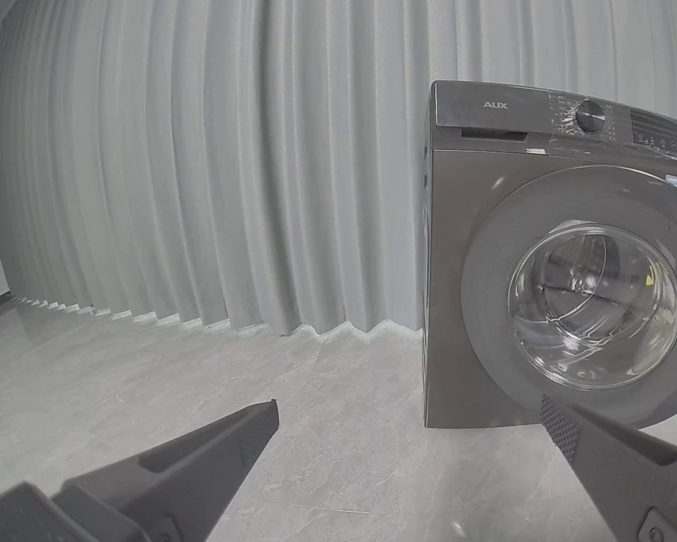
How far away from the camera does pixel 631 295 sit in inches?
16.48

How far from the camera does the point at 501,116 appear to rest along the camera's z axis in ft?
1.255

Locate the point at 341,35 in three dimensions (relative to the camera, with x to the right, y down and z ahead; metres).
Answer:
(-0.028, -0.820, 0.807)

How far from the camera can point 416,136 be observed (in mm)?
875

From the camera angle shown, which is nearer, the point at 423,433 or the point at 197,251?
the point at 423,433

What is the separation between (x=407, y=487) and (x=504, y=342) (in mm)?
422

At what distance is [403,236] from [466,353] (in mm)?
567

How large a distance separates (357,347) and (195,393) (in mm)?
640

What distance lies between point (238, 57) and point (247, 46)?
0.203ft

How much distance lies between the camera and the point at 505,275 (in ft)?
1.489

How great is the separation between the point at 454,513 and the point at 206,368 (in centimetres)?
100.5

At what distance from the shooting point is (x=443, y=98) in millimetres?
405

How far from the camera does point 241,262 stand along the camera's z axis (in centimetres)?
123.0

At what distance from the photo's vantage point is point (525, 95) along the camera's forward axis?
36.3cm

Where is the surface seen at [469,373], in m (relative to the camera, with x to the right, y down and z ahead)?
(0.298, 0.245, 0.584)

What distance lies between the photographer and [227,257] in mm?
1205

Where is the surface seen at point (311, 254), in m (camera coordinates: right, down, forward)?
(-0.108, -0.066, 1.121)

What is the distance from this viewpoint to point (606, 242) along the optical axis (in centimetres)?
41.5

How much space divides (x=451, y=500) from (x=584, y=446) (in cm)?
66.5

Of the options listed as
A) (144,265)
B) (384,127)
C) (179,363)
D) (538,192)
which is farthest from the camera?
(144,265)

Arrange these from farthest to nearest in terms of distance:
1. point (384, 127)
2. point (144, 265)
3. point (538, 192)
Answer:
point (144, 265)
point (384, 127)
point (538, 192)

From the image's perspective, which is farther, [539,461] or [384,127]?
[384,127]

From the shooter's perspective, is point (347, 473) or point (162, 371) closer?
point (347, 473)
